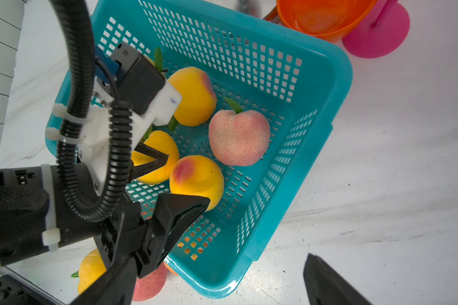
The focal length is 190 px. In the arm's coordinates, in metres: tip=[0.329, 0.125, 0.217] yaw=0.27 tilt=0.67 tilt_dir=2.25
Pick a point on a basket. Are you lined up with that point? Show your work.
Basket: at (286, 74)
Where the gripper would land if lowered vertically: (250, 230)
Gap right in the picture ≈ 0.040 m
Gap up in the picture ≈ 0.161 m
Picture right, in the arm's axes = (cos(yaw), sin(yaw)) = (cos(0.27), sin(0.27)) = (0.964, 0.267)
Picture up, in the arm's axes = (-sin(yaw), cos(yaw)) = (-0.267, 0.964)
Move = gap right × picture right + gap up × picture up = 0.040 × (0.964, 0.267) + 0.161 × (-0.267, 0.964) = (-0.004, 0.166) m
New position = tip + move = (0.329, 0.125) + (-0.004, 0.166) = (0.325, 0.291) m
Length of the move = √((-0.004)² + 0.166²) = 0.166 m
Lined up (within 0.02 m)? 0.166 ≥ 0.02, so no
